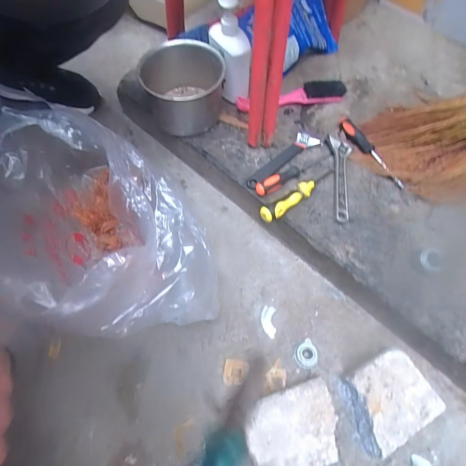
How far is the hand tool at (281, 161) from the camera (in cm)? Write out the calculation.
Edges: (246, 185), (316, 137)
True span across the line of sight: about 16.5 cm
Span in the image = sqrt((316 - 246)^2 + (185 - 137)^2) = 85 px
Focal length: about 330 px
Distance from the camera = focal length * true span / span in the image = 330 * 16.5 / 85 = 64.1 cm
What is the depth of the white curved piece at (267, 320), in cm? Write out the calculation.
Edges: (271, 306), (272, 339)
True span across the line of sight: about 6.0 cm
Span in the image = sqrt((272 - 271)^2 + (339 - 306)^2) = 33 px
Distance from the camera = focal length * true span / span in the image = 330 * 6.0 / 33 = 60.0 cm
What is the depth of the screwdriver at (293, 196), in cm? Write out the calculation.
Edges: (260, 217), (333, 171)
True span across the line of sight: about 15.2 cm
Span in the image = sqrt((333 - 260)^2 + (217 - 171)^2) = 86 px
Distance from the camera = focal length * true span / span in the image = 330 * 15.2 / 86 = 58.3 cm
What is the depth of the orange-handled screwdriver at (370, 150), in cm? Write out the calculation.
Edges: (339, 121), (404, 186)
True span across the line of sight: about 17.4 cm
Span in the image = sqrt((404 - 339)^2 + (186 - 121)^2) = 92 px
Distance from the camera = focal length * true span / span in the image = 330 * 17.4 / 92 = 62.4 cm
